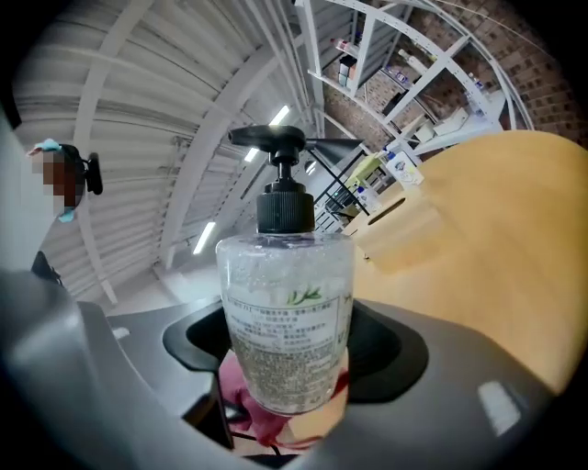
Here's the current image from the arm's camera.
* **distance camera to the bottle near x=287, y=312:** 5.8cm.
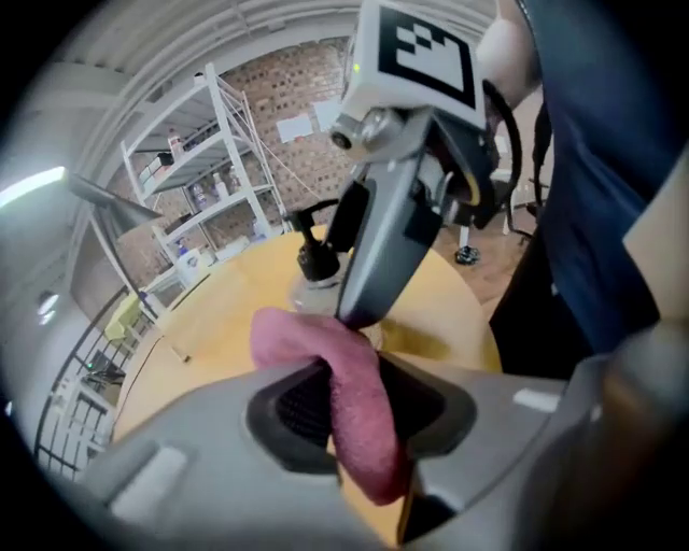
* **distance camera to the point at x=320, y=133:** 113.8cm.
